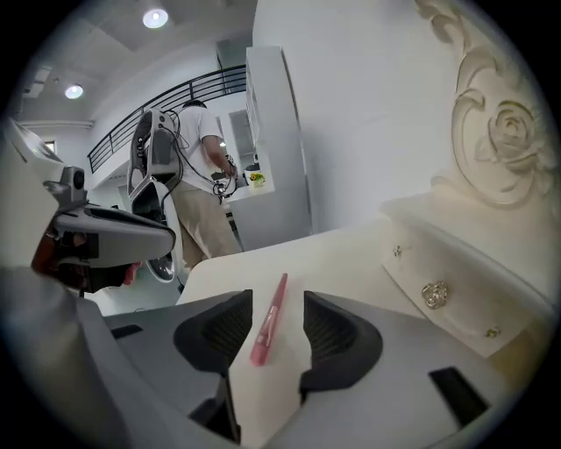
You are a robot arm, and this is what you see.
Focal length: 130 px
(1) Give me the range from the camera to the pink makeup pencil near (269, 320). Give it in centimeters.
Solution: 12.2
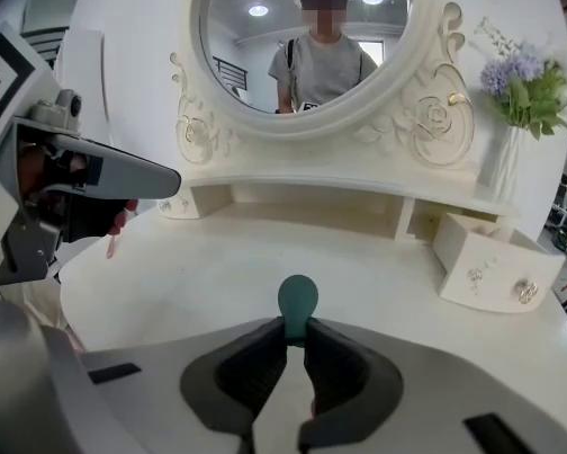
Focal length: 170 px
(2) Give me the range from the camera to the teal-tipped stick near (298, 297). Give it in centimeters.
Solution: 10.9
